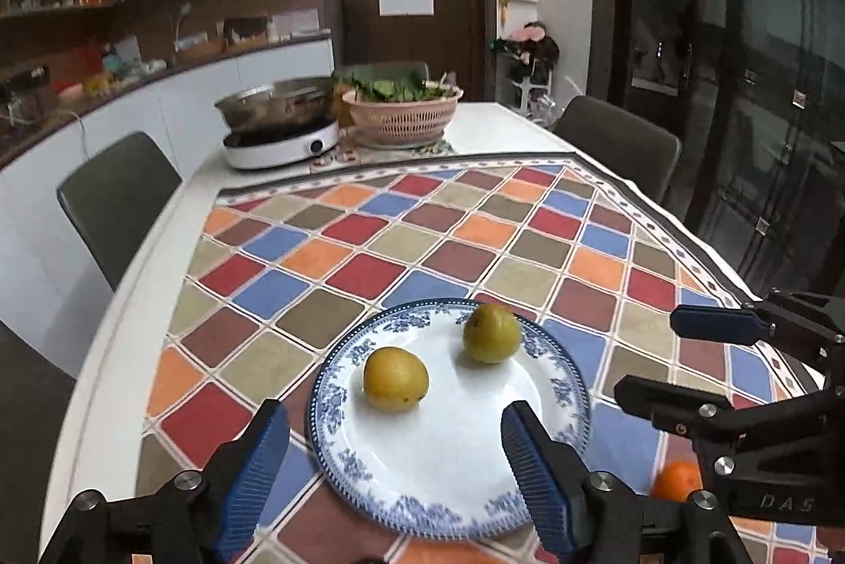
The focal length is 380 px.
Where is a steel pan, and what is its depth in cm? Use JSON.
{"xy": [278, 109], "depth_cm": 60.4}
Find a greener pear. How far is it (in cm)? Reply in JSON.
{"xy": [492, 332], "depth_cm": 28.9}
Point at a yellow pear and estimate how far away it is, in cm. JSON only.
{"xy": [395, 380], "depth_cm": 26.0}
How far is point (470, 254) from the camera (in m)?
0.437
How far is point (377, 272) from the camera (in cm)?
41.9
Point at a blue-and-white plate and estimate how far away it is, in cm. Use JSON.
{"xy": [449, 507], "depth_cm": 22.1}
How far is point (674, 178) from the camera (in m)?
1.273
